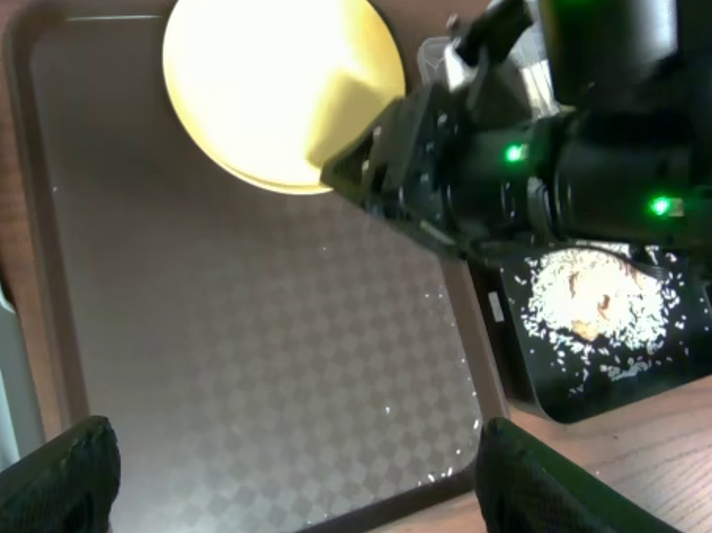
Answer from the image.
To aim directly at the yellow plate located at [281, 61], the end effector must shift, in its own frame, up.
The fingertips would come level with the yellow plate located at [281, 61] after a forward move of 35.7 centimetres.
